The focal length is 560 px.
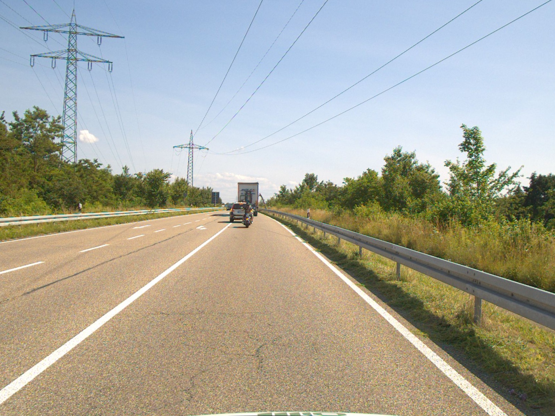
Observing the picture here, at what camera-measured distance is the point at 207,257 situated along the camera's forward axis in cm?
1521

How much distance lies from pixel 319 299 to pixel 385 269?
3531 mm

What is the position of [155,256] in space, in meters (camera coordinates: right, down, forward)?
(-3.35, 1.27, 15.40)

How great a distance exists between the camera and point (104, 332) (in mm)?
6543

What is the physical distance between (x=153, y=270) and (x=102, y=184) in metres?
48.8

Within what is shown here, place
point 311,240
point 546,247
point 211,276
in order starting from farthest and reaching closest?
point 311,240
point 546,247
point 211,276

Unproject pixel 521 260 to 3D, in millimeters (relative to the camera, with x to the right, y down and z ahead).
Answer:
(5746, 1170, 13274)

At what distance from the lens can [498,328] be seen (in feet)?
21.5

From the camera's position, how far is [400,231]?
79.4ft

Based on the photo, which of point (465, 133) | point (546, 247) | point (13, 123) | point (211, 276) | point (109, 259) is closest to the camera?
point (211, 276)

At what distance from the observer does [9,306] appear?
7.95m

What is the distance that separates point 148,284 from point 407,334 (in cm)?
521

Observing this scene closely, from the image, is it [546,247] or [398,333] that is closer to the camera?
[398,333]

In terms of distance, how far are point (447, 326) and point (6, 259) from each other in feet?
38.1

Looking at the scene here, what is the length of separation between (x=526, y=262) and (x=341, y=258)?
178 inches

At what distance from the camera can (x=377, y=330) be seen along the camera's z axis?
6732mm

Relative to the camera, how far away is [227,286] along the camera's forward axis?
10.1m

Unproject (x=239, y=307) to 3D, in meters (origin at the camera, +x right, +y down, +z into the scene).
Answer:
(-0.55, 1.37, 8.08)

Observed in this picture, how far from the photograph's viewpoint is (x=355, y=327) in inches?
273

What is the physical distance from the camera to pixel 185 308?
8.04 metres

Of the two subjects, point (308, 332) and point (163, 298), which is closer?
point (308, 332)

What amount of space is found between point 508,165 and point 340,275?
101 ft
